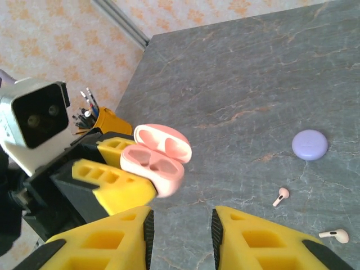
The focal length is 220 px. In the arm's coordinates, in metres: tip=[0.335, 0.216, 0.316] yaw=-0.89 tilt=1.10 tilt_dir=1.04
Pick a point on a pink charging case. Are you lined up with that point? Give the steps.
Pink charging case: at (155, 160)
Going straight down, the gripper lands at: (307, 247)
Offset right in the image ≈ -0.045 m
Offset up in the image ≈ 0.048 m
Image right, in the arm's axes = (cos(yaw), sin(yaw)) = (cos(-0.89), sin(-0.89)) = (0.629, -0.777)
Image up, in the arm's axes = (-sin(yaw), cos(yaw)) = (0.777, 0.629)
Move = offset right × image right + offset up × image up = -0.045 × (0.629, -0.777) + 0.048 × (0.777, 0.629) = (0.009, 0.065) m
New position = tip + move = (0.335, 0.216) + (0.009, 0.065) = (0.344, 0.281) m
Distance to move = √(0.009² + 0.065²) = 0.066 m
Lined up (within 0.02 m)? 0.066 ≥ 0.02, so no
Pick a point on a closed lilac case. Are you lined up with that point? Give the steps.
Closed lilac case: at (309, 144)
Going straight down, the gripper lands at: (307, 247)
Offset right in the image ≈ 0.044 m
Offset up in the image ≈ 0.138 m
Image right, in the arm's axes = (cos(yaw), sin(yaw)) = (cos(-0.89), sin(-0.89)) = (0.629, -0.777)
Image up, in the arm's axes = (-sin(yaw), cos(yaw)) = (0.777, 0.629)
Move = offset right × image right + offset up × image up = 0.044 × (0.629, -0.777) + 0.138 × (0.777, 0.629) = (0.135, 0.053) m
New position = tip + move = (0.335, 0.216) + (0.135, 0.053) = (0.470, 0.269) m
Distance to move = √(0.135² + 0.053²) = 0.145 m
Lined up (within 0.02 m)? 0.145 ≥ 0.02, so no
